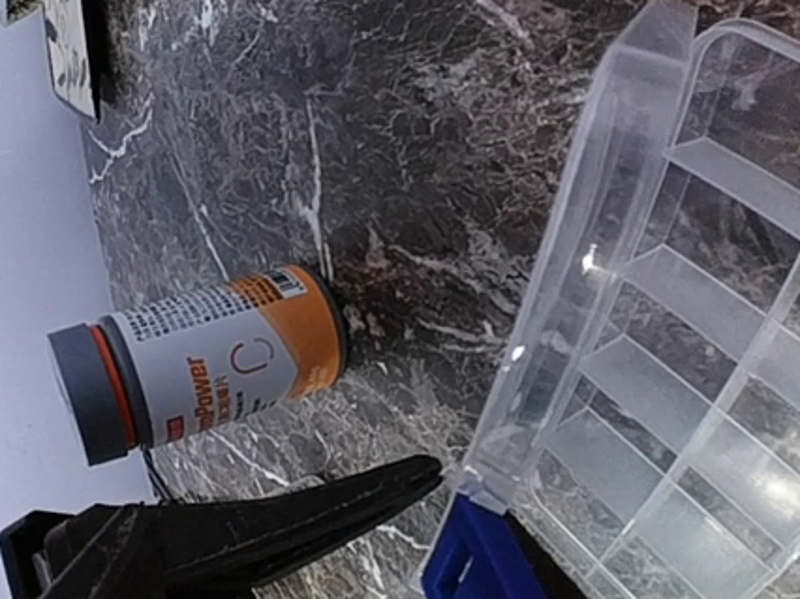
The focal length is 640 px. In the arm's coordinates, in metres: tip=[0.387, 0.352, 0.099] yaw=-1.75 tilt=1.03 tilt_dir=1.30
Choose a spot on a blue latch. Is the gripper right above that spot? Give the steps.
Blue latch: pixel (483, 592)
Spot straight below the gripper: (620, 366)
Gap right in the image ≈ 0.028 m, after correcting for the viewing angle (in raw pixels, the point is left of the landing spot)
Gap up in the image ≈ 0.008 m, after correcting for the viewing angle (in raw pixels, the point is below the landing spot)
Image right, in the arm's axes = (cos(yaw), sin(yaw)) = (cos(-1.75), sin(-1.75)) = (-0.178, -0.984)
Image up, in the arm's axes = (-sin(yaw), cos(yaw)) = (0.984, -0.178)
Move = gap right × image right + gap up × image up = 0.028 × (-0.178, -0.984) + 0.008 × (0.984, -0.178) = (0.003, -0.029) m
Goal = tip + move = (0.387, 0.352) + (0.003, -0.029) = (0.390, 0.323) m
Length of the move = √(0.003² + (-0.029)²) = 0.029 m
Lined up (within 0.02 m)? 0.029 ≥ 0.02, so no
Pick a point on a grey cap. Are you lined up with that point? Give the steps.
Grey cap: pixel (87, 387)
Spot straight below the gripper: (620, 366)
Gap right in the image ≈ -0.120 m
Gap up in the image ≈ -0.043 m
Image right, in the arm's axes = (cos(yaw), sin(yaw)) = (cos(-1.75), sin(-1.75)) = (-0.178, -0.984)
Image up, in the arm's axes = (-sin(yaw), cos(yaw)) = (0.984, -0.178)
Move = gap right × image right + gap up × image up = -0.120 × (-0.178, -0.984) + (-0.043) × (0.984, -0.178) = (-0.021, 0.126) m
Goal = tip + move = (0.387, 0.352) + (-0.021, 0.126) = (0.366, 0.478) m
Length of the move = √((-0.021)² + 0.126²) = 0.128 m
Lined up (within 0.02 m)? 0.128 ≥ 0.02, so no
